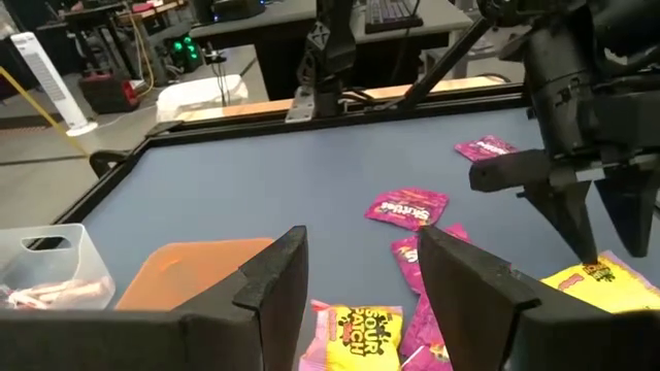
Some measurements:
### Looking at the image, does the yellow candy packet @ (603,283) sit to the right of the end effector?
yes

### Gripper vs the yellow candy packet @ (603,283) in the camera picture: move up or move down to point straight at it?
down

### Is the yellow candy packet @ (603,283) still farther away than 10 inches along the line the tool tip is pointing?
no

